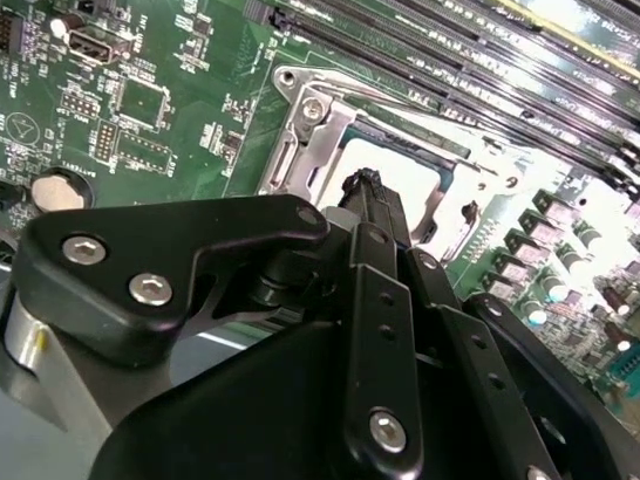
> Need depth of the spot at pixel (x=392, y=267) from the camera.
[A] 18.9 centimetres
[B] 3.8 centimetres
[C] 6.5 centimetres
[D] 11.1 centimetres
[D]
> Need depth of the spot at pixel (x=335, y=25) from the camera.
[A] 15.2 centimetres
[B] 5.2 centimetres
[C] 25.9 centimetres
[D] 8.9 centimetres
[A]
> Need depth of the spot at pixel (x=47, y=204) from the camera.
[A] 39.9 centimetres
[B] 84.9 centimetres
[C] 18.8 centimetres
[C]
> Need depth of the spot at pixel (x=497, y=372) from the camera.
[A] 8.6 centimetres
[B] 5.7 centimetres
[A]
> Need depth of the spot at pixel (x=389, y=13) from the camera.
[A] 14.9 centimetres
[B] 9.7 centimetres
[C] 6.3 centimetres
[A]
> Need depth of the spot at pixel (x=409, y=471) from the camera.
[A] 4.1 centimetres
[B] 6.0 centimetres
[B]
